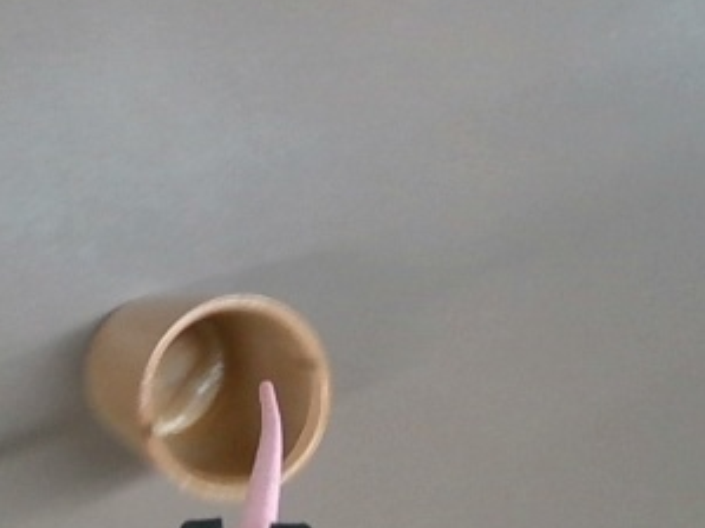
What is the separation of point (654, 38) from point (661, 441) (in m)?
0.27

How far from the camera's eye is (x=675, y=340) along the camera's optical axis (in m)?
0.63

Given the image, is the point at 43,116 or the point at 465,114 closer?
the point at 43,116

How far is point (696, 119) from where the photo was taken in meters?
0.64

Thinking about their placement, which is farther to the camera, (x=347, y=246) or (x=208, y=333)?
(x=347, y=246)

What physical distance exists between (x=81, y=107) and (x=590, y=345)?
35.2 centimetres

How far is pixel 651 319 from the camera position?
0.62 m

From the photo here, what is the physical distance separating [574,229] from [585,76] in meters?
0.10

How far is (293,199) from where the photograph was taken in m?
0.51

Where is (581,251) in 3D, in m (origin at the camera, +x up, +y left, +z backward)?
(0.009, -0.147, -0.597)

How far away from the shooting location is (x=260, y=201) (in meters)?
0.50

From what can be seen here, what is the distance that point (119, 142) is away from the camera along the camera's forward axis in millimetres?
466

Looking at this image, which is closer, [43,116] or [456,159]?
[43,116]

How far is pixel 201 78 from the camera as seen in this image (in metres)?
0.48

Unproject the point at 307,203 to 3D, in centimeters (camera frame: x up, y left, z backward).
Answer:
(3.4, 2.6, -51.3)

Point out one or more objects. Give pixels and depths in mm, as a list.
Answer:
- pink chopstick [258,484]: 189 mm

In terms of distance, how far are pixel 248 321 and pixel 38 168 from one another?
139 mm

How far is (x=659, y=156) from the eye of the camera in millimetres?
626
